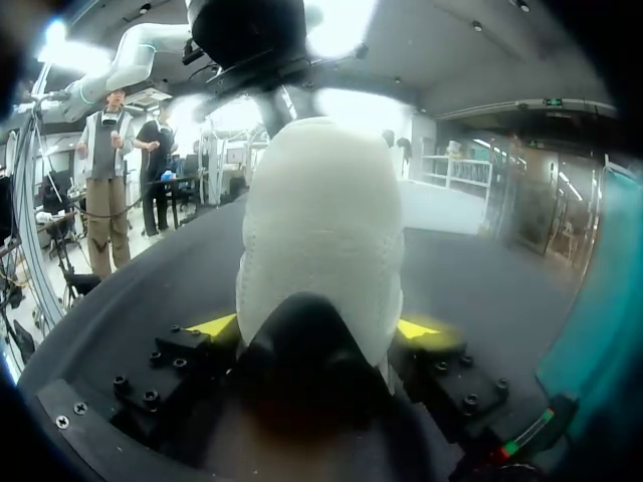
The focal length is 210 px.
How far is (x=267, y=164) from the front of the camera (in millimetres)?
81

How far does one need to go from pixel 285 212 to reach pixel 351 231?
2.5 centimetres

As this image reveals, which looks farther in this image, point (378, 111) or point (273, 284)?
point (378, 111)

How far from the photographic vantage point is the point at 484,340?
4.61 inches

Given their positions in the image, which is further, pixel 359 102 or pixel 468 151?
pixel 359 102

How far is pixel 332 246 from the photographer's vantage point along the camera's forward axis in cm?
7.4

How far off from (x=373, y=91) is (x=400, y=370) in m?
5.009

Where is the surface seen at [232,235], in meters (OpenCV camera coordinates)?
(-0.126, -0.013, 0.308)

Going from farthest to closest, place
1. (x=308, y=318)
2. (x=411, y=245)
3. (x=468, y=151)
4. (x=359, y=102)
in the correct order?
(x=359, y=102), (x=468, y=151), (x=411, y=245), (x=308, y=318)

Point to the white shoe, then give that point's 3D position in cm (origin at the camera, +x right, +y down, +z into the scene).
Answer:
(322, 221), at (0.3, -0.8, 7.5)

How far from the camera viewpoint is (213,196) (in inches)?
75.79

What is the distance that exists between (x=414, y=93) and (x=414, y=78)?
0.608 m

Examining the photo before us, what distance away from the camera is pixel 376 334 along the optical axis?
7.8 centimetres

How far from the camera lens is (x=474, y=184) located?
2705 mm

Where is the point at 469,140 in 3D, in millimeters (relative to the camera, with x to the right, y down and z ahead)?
(3559, -2387, 3462)

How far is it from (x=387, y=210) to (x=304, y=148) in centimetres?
4.0

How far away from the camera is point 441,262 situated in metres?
0.263

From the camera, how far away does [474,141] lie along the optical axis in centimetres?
340.0
